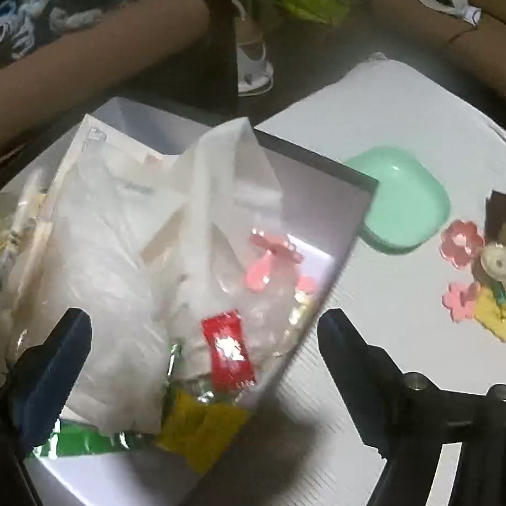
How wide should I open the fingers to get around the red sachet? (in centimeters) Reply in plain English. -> A gripper closing on the red sachet needs an opening of about 2.2 centimetres.
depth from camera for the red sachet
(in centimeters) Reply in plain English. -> In camera coordinates, the red sachet has a depth of 19.0 centimetres.
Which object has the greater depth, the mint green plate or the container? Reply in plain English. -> In this photo, of the mint green plate and the container, the more distant one is the mint green plate.
